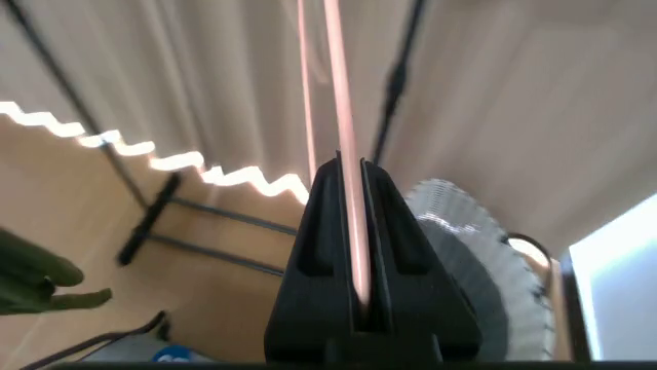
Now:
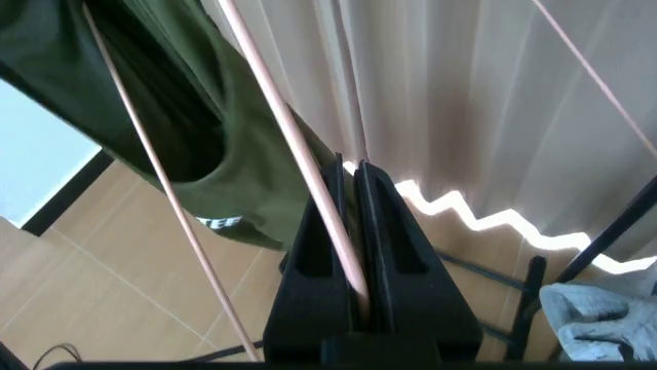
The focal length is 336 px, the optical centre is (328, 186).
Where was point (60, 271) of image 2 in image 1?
out of view
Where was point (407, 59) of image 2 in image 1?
[234, 46]
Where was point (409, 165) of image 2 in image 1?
[251, 150]
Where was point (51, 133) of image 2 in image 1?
out of view
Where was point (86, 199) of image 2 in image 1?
out of view
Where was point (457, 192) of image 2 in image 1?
[294, 173]
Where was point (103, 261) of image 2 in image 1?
out of view
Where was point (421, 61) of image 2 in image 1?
[246, 49]
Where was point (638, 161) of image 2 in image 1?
[410, 140]
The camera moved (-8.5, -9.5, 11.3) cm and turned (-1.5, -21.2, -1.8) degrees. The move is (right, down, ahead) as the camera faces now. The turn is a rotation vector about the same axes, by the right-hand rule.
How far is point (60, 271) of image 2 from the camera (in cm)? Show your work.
Same point in image 1: out of view, so can't triangulate
Depth by eye: about 149.7 cm
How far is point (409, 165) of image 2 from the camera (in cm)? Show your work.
Same point in image 1: (251, 150)
Lens distortion: small
Corrected for the turn = (251, 150) rotated by (1.5, 21.2, 1.8) degrees = (378, 141)
Shift in x = 378 - 409 = -31 px
Pixels from centre = 378 - 328 = 50 px
Depth = (focal length * move right - pixels from centre * move ahead) / shift = (336 * (-8.5) - 50 * 11.3) / (-31) = (-2856 - 565) / (-31) = -3421 / (-31) = 110.4 cm
